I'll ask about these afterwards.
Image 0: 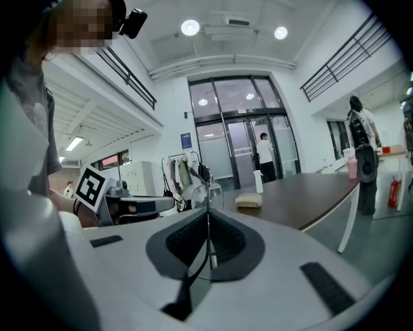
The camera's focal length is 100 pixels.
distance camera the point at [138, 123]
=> About 2.02 m.
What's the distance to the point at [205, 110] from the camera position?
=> That's 3.11 m.
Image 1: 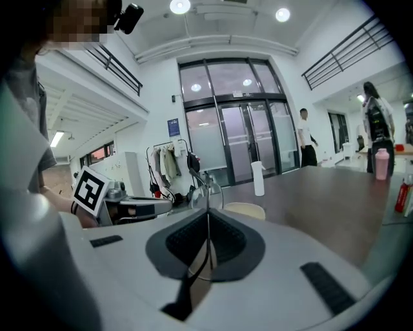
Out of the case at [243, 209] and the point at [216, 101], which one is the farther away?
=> The point at [216, 101] is the farther one.
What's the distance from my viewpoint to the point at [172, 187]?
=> Estimated at 2.44 m.
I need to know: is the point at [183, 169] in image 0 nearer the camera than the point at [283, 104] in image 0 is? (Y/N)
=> Y
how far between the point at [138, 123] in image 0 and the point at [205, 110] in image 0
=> About 2.13 m, straight-line.
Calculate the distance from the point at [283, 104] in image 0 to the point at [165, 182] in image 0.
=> About 4.94 m, straight-line.
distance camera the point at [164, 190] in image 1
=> It's about 2.05 m away.
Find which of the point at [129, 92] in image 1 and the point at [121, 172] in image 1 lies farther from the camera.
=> The point at [121, 172] in image 1, I'd say.
